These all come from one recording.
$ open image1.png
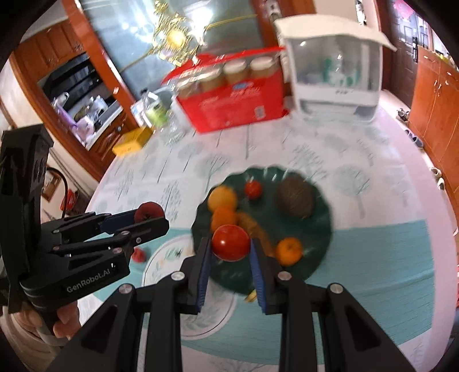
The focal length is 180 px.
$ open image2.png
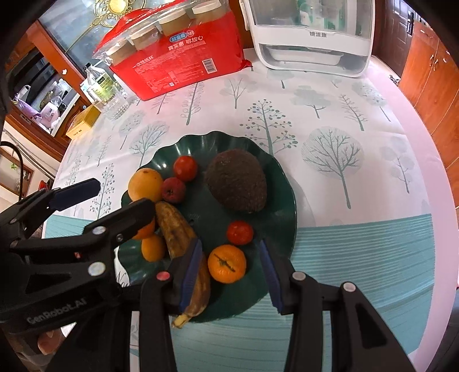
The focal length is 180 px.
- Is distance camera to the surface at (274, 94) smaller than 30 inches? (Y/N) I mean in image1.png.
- Y
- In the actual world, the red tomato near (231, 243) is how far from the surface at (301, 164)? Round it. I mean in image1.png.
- 12 inches
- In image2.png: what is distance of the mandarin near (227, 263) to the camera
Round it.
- 6 inches
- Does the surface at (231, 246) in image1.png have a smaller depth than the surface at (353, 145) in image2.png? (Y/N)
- Y
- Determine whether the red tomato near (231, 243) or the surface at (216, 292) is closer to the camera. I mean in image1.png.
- The red tomato near (231, 243)
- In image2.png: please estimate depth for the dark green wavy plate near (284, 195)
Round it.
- 7 inches
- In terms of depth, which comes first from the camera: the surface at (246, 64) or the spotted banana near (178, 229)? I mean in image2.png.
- The spotted banana near (178, 229)
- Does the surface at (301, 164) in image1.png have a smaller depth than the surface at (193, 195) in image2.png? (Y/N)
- N
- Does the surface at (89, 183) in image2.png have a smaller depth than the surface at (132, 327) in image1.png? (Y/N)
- N
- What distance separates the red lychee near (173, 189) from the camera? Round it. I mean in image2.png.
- 8 inches
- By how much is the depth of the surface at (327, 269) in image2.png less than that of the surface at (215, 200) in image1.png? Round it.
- 6 inches
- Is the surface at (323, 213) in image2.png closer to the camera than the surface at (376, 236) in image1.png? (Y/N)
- Y
